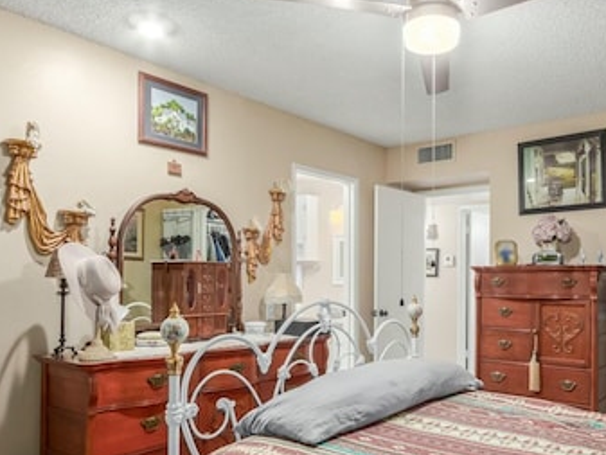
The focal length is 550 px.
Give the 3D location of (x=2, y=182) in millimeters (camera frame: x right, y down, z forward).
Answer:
(-1478, -211, 2927)

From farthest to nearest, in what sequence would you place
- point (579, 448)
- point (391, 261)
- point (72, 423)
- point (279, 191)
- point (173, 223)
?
point (391, 261) > point (279, 191) > point (173, 223) > point (72, 423) > point (579, 448)

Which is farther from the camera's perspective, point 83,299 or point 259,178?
point 259,178

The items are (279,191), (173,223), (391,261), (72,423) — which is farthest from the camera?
(391,261)

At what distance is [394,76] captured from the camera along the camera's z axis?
3616mm

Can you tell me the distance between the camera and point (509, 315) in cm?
403

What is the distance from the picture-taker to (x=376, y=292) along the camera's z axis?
4956 mm

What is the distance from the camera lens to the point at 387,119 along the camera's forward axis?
4.60 m

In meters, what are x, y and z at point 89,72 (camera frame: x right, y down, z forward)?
(-1.18, -0.85, 3.30)

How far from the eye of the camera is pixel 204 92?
12.8 ft

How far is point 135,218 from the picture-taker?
11.2 ft

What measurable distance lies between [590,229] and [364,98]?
2076 millimetres

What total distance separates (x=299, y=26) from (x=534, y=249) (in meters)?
2.76

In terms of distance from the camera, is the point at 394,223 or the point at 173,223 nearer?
the point at 173,223

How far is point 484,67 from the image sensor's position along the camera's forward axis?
3424 millimetres

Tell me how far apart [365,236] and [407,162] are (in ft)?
2.94

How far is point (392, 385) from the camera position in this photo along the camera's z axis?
2.06m

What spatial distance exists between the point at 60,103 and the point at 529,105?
317 cm

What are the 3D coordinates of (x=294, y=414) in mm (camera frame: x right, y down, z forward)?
(-25, 611, 1761)

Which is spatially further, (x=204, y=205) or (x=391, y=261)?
(x=391, y=261)

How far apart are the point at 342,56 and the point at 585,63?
148cm

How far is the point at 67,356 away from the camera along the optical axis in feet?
9.45

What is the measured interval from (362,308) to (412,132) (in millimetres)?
1663
